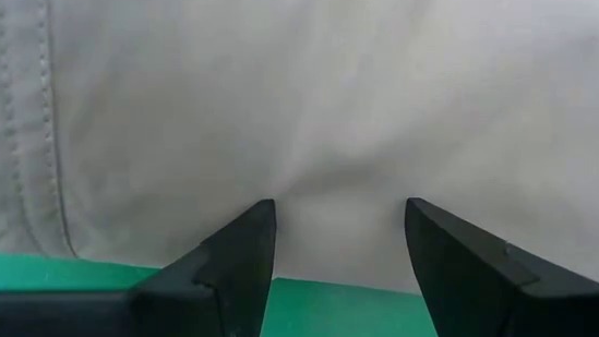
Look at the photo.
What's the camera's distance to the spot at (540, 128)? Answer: 11.4 centimeters
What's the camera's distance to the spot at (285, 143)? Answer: 10.7 centimeters
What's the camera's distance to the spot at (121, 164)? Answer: 10.6 centimeters
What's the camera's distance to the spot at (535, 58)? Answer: 10.9 centimeters
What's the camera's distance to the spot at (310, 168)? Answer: 10.9 centimeters
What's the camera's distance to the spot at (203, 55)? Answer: 10.2 centimeters
